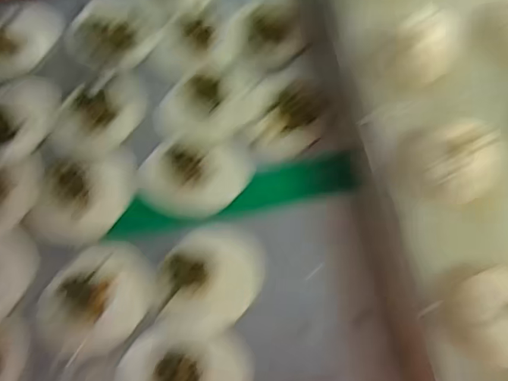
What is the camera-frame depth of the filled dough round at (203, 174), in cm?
45.1
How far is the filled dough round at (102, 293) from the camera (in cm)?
40.9
